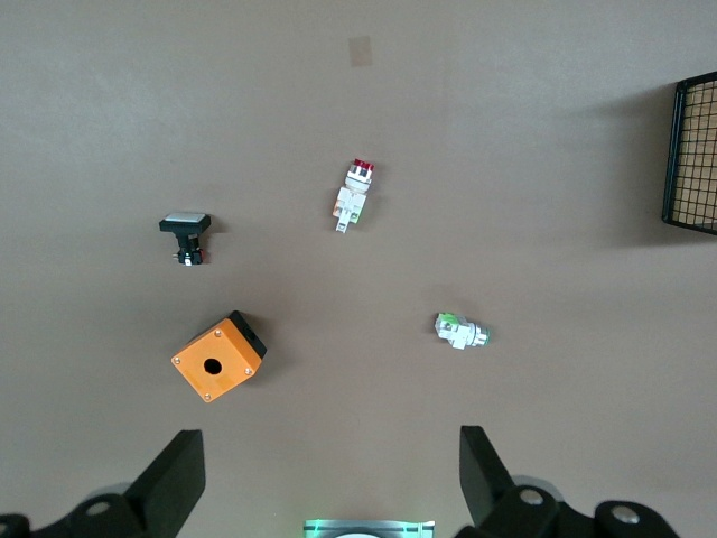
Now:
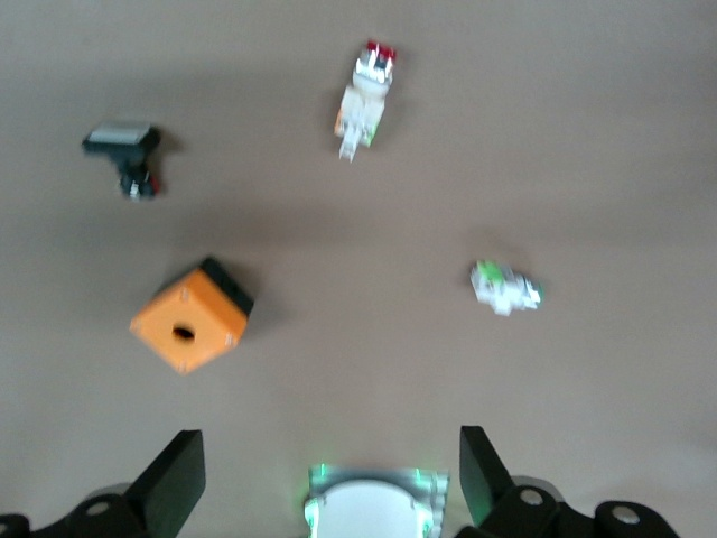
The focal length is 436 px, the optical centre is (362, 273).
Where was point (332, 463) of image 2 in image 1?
[326, 515]
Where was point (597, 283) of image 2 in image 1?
[532, 328]
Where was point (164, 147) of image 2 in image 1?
[212, 229]
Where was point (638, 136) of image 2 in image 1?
[538, 218]
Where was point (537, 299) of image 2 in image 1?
[485, 338]
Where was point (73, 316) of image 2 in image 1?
[117, 365]
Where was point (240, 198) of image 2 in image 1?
[263, 265]
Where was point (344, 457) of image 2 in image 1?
[337, 507]
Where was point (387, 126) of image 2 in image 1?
[368, 212]
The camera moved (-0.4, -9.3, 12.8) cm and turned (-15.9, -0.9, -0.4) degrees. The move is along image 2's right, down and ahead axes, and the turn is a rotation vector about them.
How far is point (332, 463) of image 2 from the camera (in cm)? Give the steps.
Same point in image 1: (326, 515)
Lens distortion: small
Corrected for the turn = (326, 515) rotated by (15.9, 0.9, 0.4) degrees = (335, 374)
Disparity in y = 374 - 463 = -89 px
Pixels from centre = 374 - 273 = 101 px
Depth = (focal length * move down - pixels from centre * move ahead) / disparity = (436 * (-9.3) - 101 * 12.8) / (-89) = (-4054.8 - 1292.8) / (-89) = -5347.6 / (-89) = 60.1 cm
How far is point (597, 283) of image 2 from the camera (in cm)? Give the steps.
Same point in image 1: (532, 328)
Lens distortion: small
Corrected for the turn = (532, 328) rotated by (15.9, 0.9, 0.4) degrees = (541, 207)
Disparity in y = 207 - 283 = -76 px
Pixels from centre = 207 - 273 = -66 px
Depth = (focal length * move down - pixels from centre * move ahead) / disparity = (436 * (-9.3) - (-66) * 12.8) / (-76) = (-4054.8 - (-844.8)) / (-76) = -3210 / (-76) = 42.2 cm
